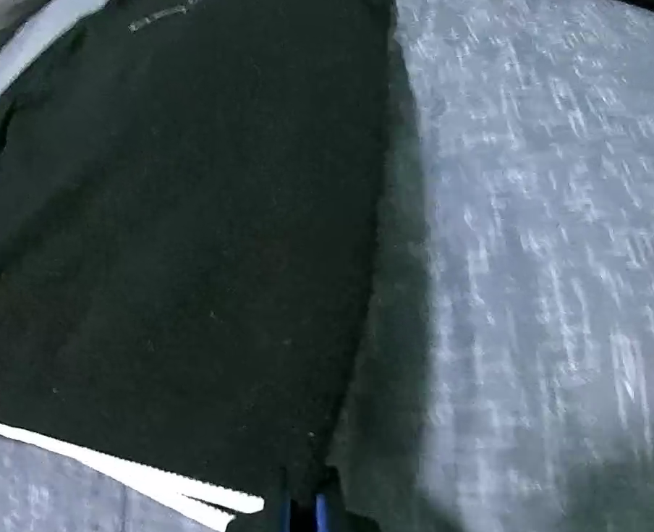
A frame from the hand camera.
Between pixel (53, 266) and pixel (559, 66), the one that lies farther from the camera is pixel (53, 266).
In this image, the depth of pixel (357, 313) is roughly 15.8 centimeters.
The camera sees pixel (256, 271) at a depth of 18.1 centimeters.
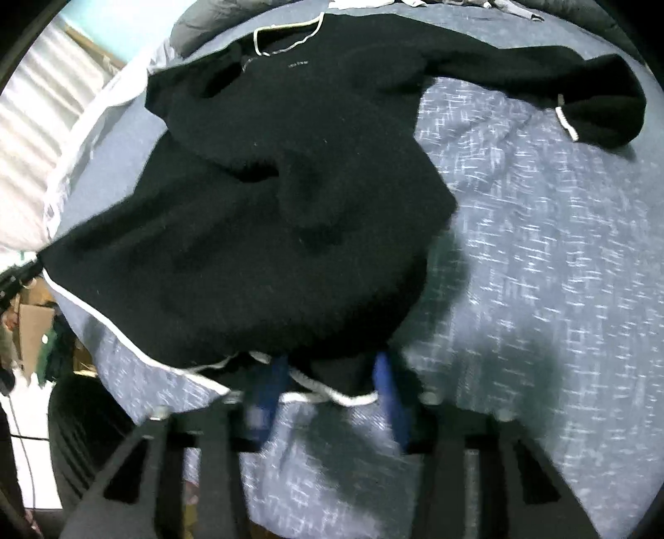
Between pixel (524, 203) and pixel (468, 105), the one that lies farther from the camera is pixel (468, 105).
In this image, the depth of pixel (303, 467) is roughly 11.7 centimeters.
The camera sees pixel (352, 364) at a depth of 12.3 centimeters.
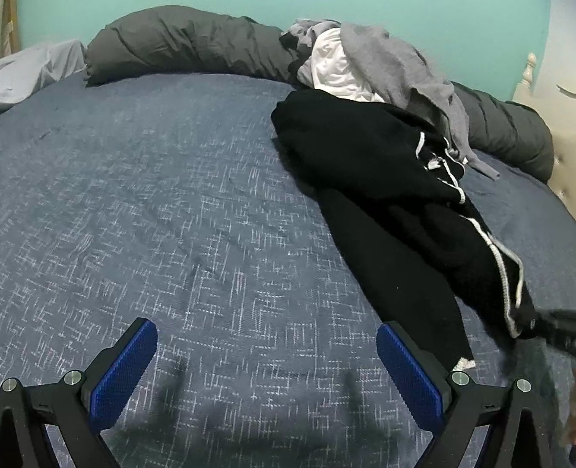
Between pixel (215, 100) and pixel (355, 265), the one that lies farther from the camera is pixel (215, 100).
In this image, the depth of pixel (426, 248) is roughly 23.2 centimeters.
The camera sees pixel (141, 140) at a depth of 31.8 centimeters.
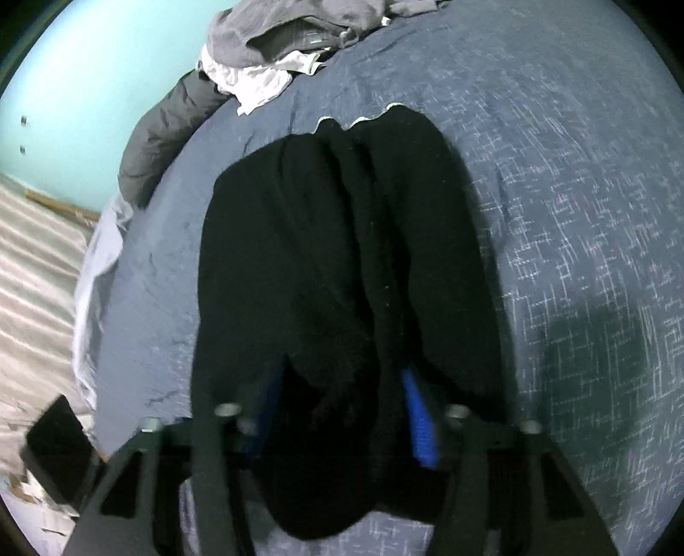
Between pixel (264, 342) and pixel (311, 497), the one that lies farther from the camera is pixel (264, 342).
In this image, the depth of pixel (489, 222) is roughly 13.8 centimeters.
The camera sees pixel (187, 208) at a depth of 43.7 centimeters.
